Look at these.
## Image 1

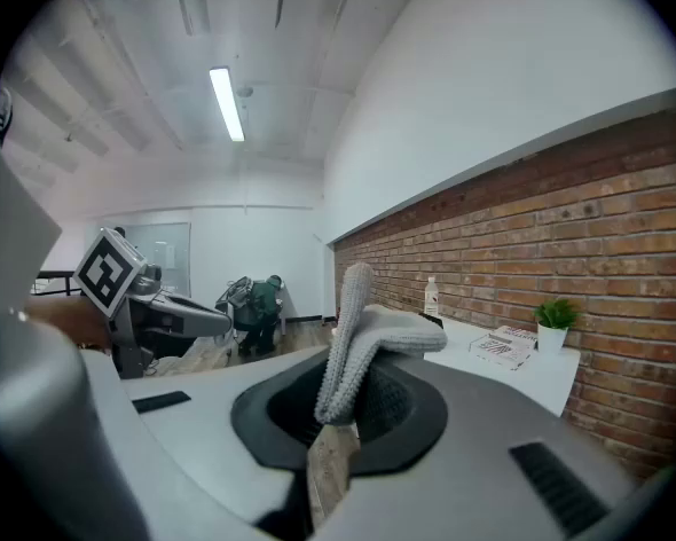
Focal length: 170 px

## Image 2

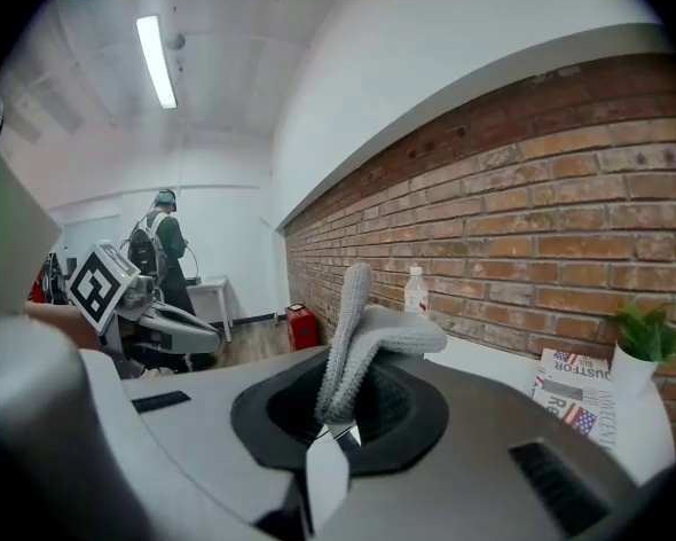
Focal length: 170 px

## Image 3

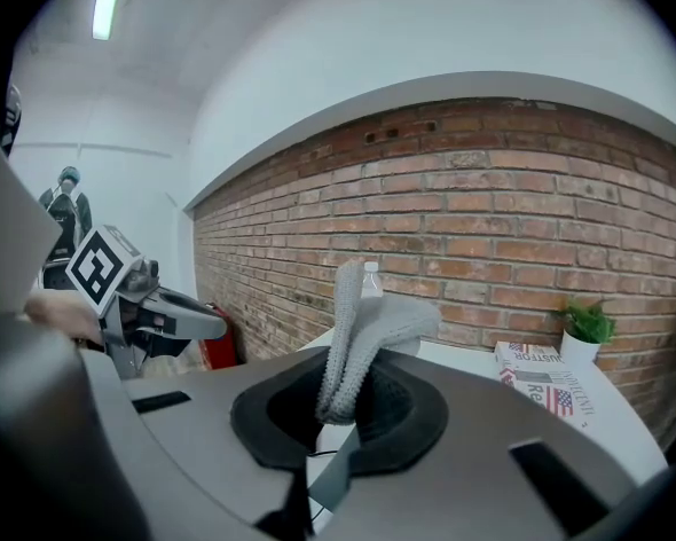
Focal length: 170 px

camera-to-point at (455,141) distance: 34 centimeters
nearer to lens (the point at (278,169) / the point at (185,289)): the point at (278,169)
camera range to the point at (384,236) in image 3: 50 centimeters
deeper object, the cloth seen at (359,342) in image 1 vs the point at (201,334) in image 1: the point at (201,334) in image 1
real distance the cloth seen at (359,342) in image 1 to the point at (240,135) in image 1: 312 centimeters
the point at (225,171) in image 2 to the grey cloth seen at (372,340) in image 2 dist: 315 centimeters
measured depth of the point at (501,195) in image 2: 31 centimeters
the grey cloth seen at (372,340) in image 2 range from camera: 8 centimeters
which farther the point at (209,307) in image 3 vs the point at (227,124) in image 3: the point at (227,124) in image 3
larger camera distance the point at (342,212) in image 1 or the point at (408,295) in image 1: the point at (342,212) in image 1
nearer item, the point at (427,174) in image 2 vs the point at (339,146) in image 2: the point at (427,174) in image 2
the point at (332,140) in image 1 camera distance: 253 centimeters
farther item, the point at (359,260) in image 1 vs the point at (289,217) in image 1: the point at (289,217) in image 1
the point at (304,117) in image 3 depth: 45 centimeters
